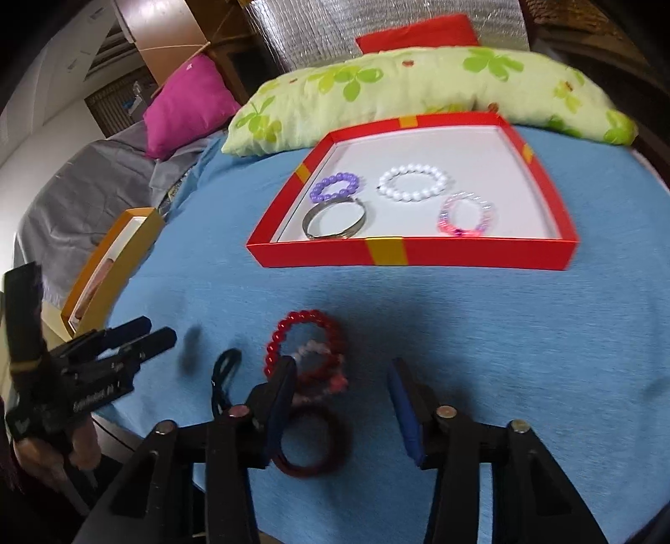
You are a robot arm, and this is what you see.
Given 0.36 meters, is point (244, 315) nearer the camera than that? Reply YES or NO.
YES

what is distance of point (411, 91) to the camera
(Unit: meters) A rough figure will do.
Depth: 0.28 meters.

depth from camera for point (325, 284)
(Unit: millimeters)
201 millimeters from the camera.

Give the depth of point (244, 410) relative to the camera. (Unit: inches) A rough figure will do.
It's about 3 inches away.

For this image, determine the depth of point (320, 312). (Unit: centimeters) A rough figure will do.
Its depth is about 18 centimeters.

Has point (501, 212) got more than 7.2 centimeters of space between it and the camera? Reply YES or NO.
YES

